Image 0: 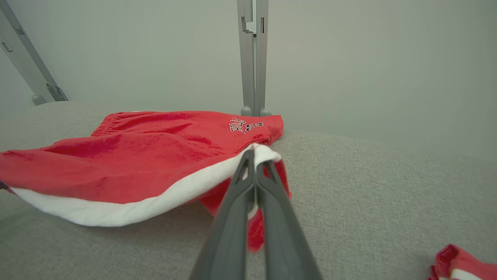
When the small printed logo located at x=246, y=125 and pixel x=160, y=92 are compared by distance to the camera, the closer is the small printed logo located at x=246, y=125.
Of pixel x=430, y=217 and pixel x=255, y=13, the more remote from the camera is pixel x=255, y=13.
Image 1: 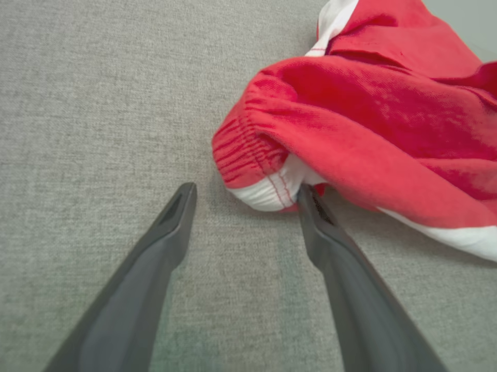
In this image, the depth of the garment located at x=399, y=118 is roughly 112 millimeters.
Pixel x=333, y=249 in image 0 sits 180 millimeters from the camera.
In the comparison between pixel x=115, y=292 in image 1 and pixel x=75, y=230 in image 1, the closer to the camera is pixel x=115, y=292 in image 1.
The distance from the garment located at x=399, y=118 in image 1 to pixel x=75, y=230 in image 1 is 141 millimeters.
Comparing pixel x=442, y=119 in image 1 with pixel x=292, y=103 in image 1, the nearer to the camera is pixel x=292, y=103 in image 1.
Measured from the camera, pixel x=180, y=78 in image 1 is 139 millimeters away.
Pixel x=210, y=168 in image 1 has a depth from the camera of 120 millimeters.
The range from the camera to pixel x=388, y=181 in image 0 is 247 millimeters.
